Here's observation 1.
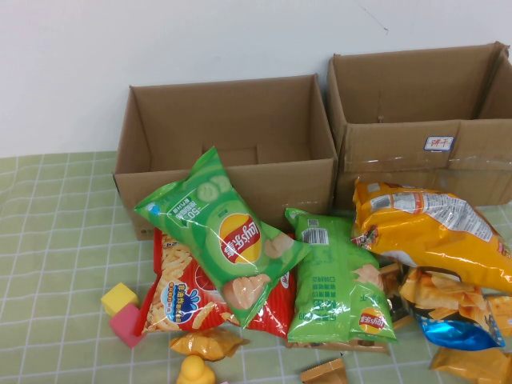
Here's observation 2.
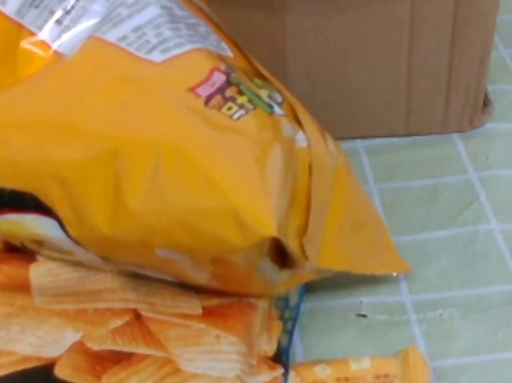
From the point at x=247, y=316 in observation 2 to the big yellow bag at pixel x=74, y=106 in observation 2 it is 98 mm.
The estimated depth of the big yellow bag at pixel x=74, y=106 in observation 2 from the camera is 271 mm.
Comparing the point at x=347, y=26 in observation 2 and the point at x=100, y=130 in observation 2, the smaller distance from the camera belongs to the point at x=100, y=130 in observation 2.
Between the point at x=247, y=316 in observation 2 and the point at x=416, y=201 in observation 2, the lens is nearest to the point at x=247, y=316 in observation 2.
